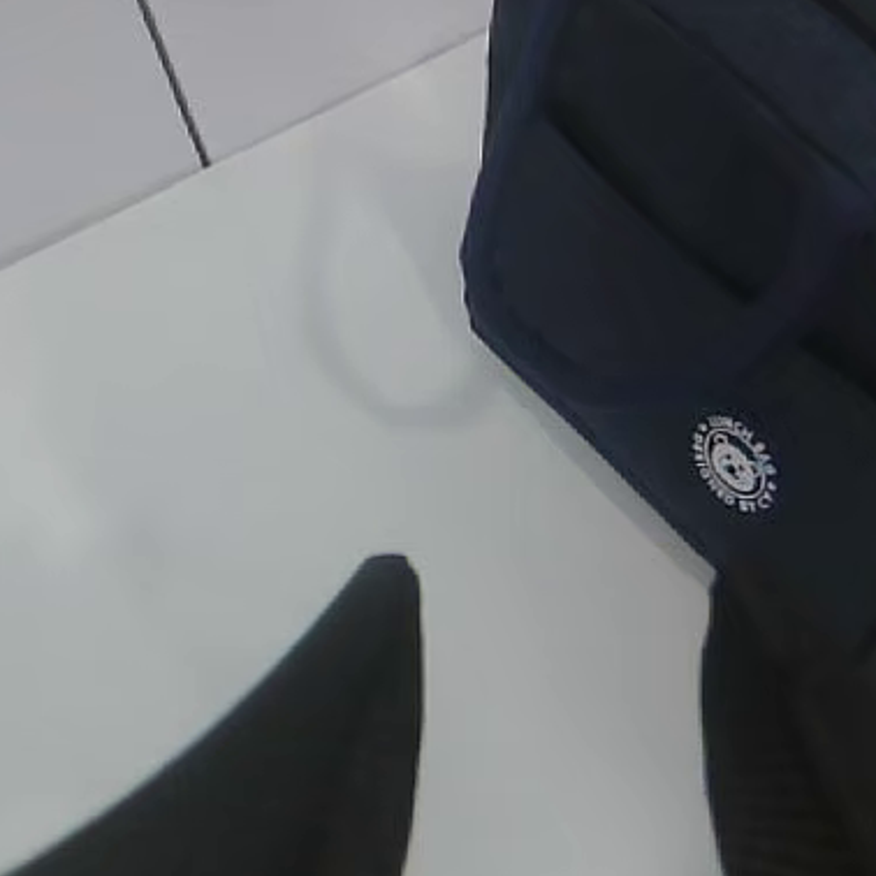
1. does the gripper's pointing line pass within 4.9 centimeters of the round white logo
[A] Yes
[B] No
B
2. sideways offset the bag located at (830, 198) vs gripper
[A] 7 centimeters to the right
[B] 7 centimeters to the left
A
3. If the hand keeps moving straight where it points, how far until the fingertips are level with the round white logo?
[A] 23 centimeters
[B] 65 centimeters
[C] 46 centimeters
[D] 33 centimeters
A
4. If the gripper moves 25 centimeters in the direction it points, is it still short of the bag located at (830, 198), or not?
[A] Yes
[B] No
B
